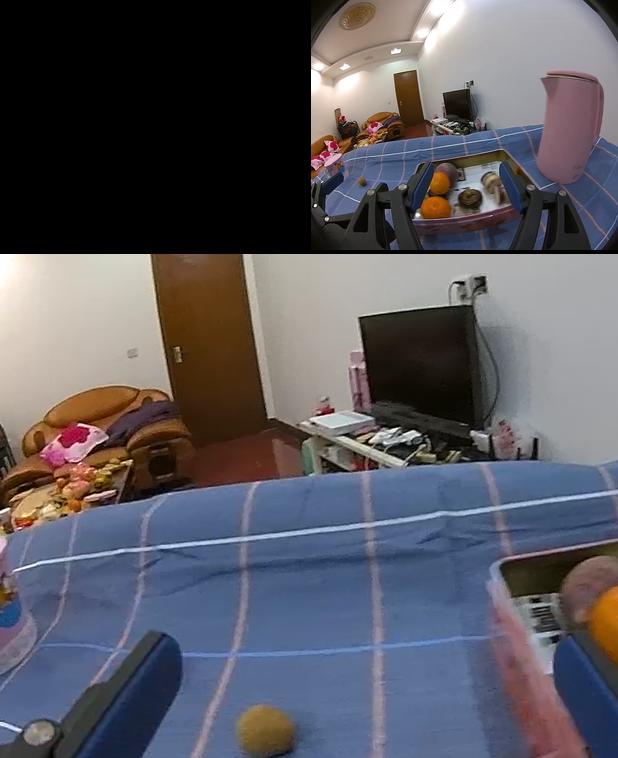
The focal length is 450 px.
How far apart, point to point, are the blue checked cloth at x=350, y=564 and the tray at x=533, y=711? In m, please. Reply in plain English.
0.162 m or so.
Point x=555, y=345: more than 0.95 m from the lens or not?
Yes.
How far from the camera would you say the tray at x=533, y=711 is? In m, please. Reply in plain English.
Its depth is about 0.160 m.
Tell me the distance between the camera and the blue checked cloth at x=350, y=564. In m, please. Reply in plain English.
Looks like 0.299 m.
